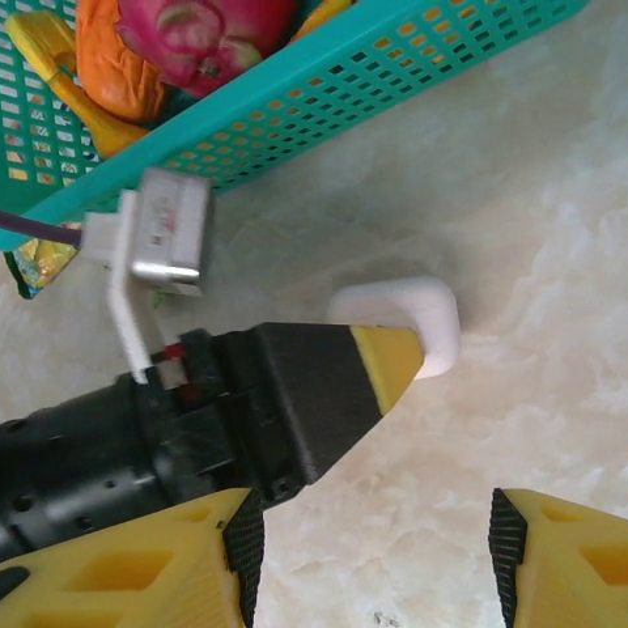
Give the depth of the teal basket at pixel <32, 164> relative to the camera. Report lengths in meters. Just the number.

0.290

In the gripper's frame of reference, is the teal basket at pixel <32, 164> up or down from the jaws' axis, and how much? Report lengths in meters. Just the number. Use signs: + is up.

0.026

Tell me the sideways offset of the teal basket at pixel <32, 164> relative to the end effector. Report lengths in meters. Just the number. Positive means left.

0.194

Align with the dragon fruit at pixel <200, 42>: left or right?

left

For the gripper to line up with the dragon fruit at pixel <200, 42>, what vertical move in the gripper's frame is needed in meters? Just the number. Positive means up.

0.085

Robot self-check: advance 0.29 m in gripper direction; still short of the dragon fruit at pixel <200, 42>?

Nope.

